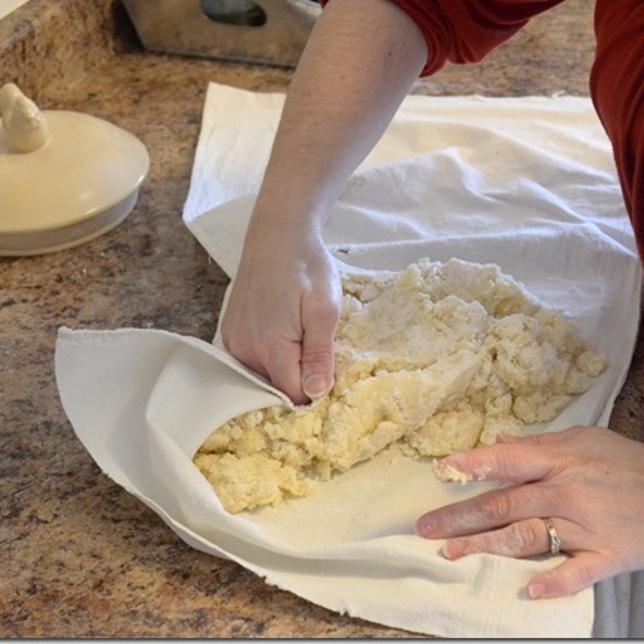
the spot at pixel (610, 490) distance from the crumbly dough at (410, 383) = 15.7 centimetres.
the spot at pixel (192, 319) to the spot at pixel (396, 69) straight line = 25.3 centimetres.
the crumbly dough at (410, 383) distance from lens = 111.8 centimetres.
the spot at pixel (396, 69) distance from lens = 126.0 centimetres.
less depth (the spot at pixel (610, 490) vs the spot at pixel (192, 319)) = The spot at pixel (610, 490).
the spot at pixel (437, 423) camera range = 113.2 centimetres.
